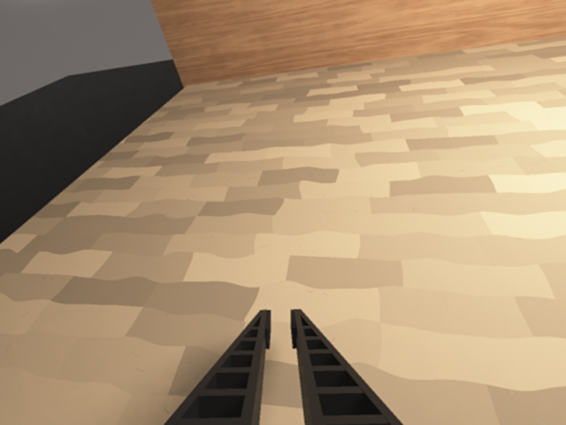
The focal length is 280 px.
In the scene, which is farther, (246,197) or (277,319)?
(246,197)

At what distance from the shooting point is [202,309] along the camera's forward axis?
195 millimetres

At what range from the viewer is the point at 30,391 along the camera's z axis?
0.564ft

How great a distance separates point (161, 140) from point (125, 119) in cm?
250.4

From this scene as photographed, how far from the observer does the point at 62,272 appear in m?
0.247

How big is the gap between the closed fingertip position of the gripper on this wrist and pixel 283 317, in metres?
0.026

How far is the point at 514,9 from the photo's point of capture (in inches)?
18.59

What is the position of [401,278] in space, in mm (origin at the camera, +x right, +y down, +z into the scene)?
(81, 45, 188)

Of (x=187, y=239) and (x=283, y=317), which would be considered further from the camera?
(x=187, y=239)

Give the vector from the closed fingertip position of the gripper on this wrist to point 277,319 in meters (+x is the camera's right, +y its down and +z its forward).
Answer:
(-0.003, 0.010, 0.024)

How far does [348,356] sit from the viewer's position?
0.516 feet

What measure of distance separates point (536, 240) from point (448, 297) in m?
0.083

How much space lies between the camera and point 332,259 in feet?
0.686

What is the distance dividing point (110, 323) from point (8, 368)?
0.218 ft

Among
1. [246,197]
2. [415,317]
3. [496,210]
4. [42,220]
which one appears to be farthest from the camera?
[42,220]

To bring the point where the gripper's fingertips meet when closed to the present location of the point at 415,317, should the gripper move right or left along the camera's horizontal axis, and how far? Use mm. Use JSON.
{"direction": "right", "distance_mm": 82}

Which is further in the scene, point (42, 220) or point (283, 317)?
point (42, 220)

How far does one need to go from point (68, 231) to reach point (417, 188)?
1.165ft

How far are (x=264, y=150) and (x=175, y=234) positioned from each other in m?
0.156

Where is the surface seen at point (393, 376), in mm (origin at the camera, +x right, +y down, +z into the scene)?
(59, 87, 146)

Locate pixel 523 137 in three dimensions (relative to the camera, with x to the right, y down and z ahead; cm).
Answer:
(24.8, -7.7, 28.4)

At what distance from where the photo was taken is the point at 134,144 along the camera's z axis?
1.430 feet

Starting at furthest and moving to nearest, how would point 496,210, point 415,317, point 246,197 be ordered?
point 246,197
point 496,210
point 415,317

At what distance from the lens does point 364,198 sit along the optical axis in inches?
10.01

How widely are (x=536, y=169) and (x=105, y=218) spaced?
0.424 meters

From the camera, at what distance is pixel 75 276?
0.788 feet
